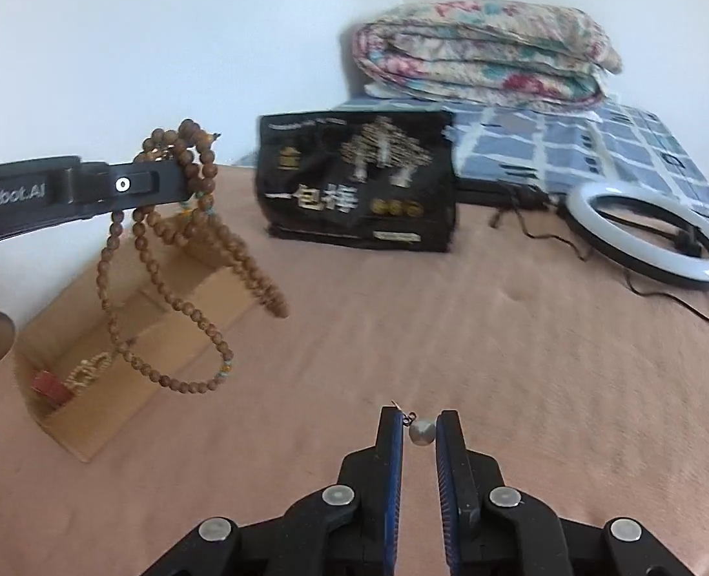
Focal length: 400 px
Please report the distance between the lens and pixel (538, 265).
about 0.397 m
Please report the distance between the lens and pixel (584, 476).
about 0.212 m
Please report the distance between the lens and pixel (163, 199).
about 0.149 m
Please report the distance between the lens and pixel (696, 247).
about 0.359 m
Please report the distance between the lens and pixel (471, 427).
about 0.261 m
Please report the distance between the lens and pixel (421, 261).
about 0.424 m
